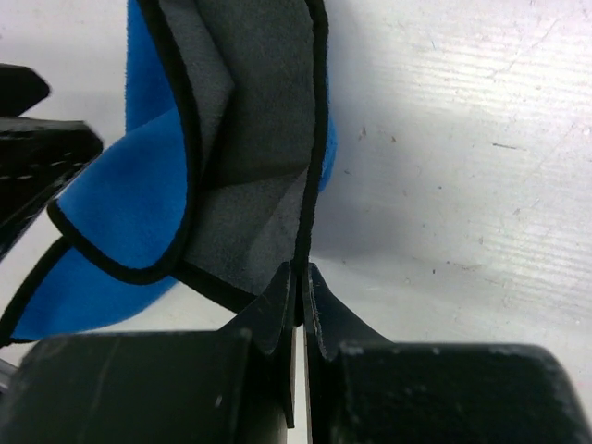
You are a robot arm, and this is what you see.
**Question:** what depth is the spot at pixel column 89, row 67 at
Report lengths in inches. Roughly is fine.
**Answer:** 9 inches

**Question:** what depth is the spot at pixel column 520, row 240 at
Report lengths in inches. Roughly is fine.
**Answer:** 6 inches

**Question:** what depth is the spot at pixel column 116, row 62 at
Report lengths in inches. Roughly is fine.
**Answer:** 9 inches

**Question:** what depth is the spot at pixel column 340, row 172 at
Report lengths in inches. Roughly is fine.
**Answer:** 7 inches

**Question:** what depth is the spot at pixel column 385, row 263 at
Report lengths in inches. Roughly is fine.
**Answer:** 7 inches

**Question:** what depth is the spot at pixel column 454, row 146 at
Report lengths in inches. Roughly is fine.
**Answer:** 6 inches

